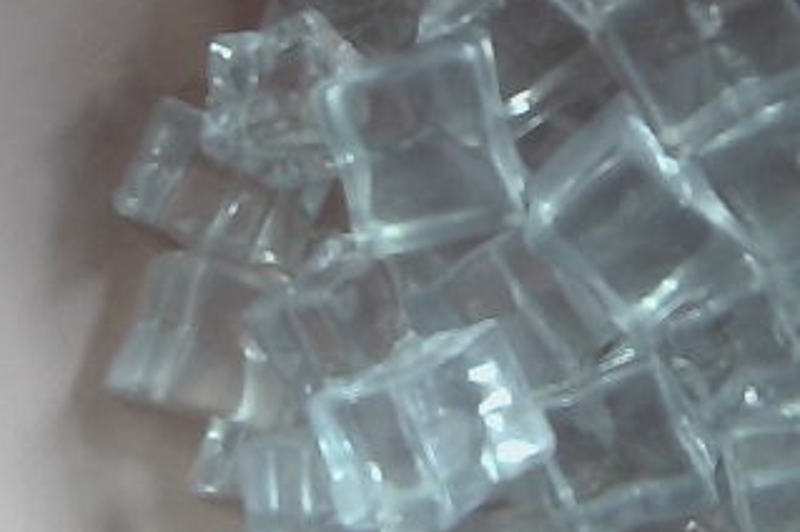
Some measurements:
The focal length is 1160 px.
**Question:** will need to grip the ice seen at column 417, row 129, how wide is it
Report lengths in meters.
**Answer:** About 0.023 m

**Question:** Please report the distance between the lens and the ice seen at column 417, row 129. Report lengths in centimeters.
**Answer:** About 15.4 cm

